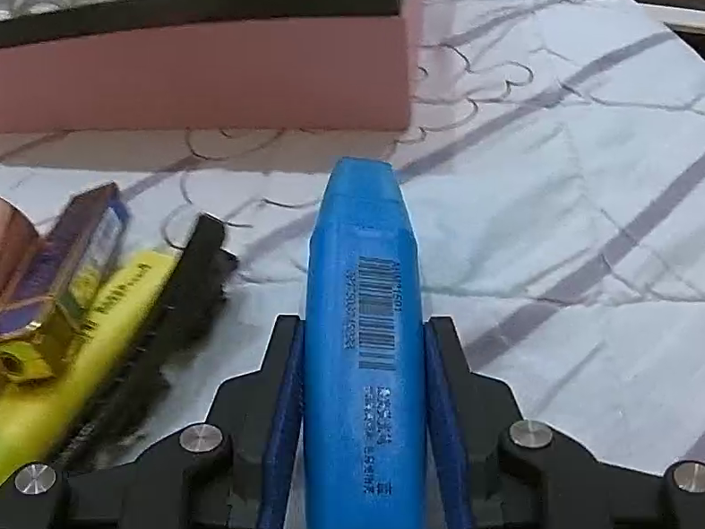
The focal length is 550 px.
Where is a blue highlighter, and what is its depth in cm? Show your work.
Location: (361, 327)
Endpoints: (304, 354), (424, 354)
Size in pixels = 424 − 304 = 120 px
True size ≈ 2.4 cm
Distance = focal length × true size / size in pixels = 550 × 2.4 / 120 = 11.0 cm
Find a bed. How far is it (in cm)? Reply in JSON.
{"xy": [595, 153], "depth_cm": 18.5}
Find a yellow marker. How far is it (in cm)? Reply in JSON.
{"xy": [64, 385], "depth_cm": 12.2}
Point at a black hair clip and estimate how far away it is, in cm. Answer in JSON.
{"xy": [155, 342], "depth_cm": 12.9}
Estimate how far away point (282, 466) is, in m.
0.079
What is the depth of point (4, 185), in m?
0.205
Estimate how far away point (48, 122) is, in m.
0.229
